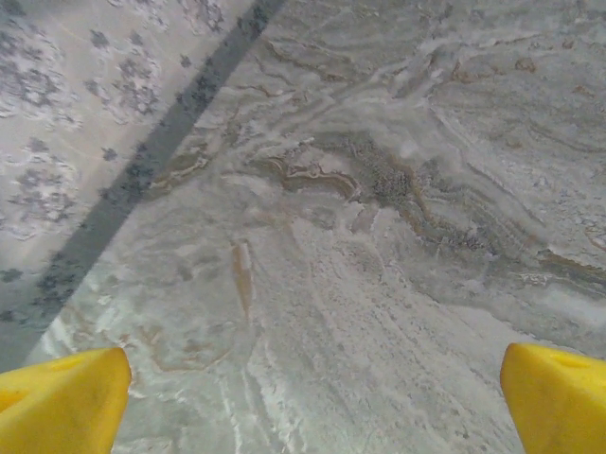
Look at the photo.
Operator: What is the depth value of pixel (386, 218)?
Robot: 0.234m
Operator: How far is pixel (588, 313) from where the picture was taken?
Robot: 0.182m
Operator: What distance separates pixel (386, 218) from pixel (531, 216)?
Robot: 0.082m
